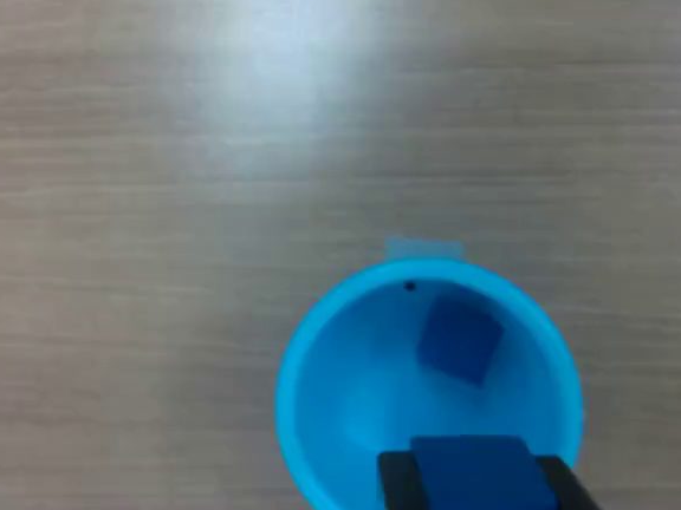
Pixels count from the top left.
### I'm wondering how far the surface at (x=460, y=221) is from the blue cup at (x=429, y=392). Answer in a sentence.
The Euclidean distance from the blue cup at (x=429, y=392) to the surface at (x=460, y=221) measures 7.4 cm.

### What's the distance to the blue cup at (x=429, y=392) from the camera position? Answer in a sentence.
The depth at the blue cup at (x=429, y=392) is 30.7 cm.

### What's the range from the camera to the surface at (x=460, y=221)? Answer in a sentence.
The range from the camera to the surface at (x=460, y=221) is 30.9 cm.

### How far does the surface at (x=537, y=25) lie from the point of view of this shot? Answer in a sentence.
The surface at (x=537, y=25) lies at roughly 30.2 cm from the camera.

